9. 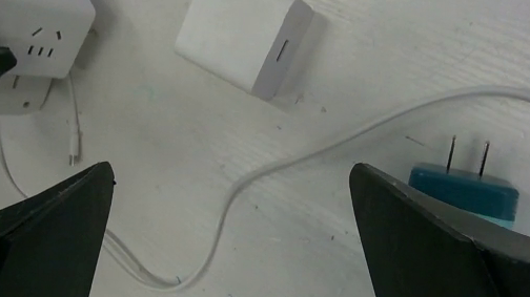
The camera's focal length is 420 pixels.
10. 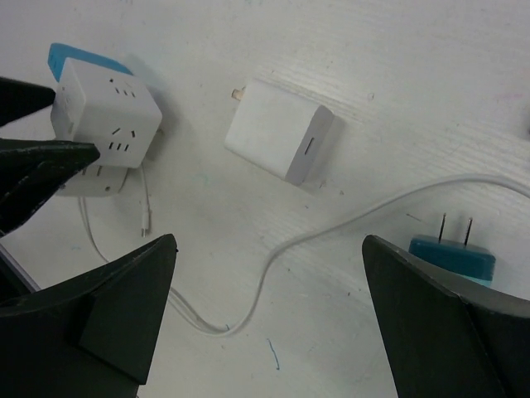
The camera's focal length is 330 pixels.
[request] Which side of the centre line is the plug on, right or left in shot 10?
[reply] Right
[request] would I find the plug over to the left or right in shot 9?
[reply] Right
